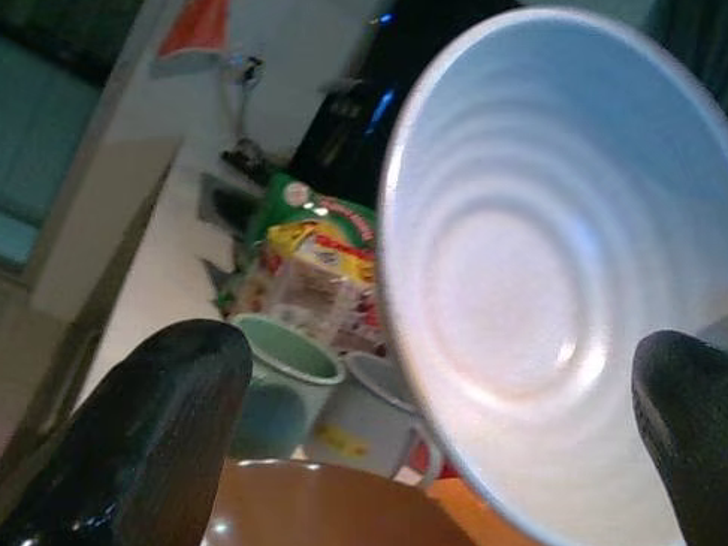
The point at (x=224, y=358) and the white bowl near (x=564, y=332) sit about 0.143 m from each other.
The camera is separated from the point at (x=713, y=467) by 0.075 m.
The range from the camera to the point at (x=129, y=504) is 0.061 m.
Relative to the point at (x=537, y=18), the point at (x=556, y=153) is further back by 0.035 m.
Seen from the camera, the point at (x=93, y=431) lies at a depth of 0.066 m.
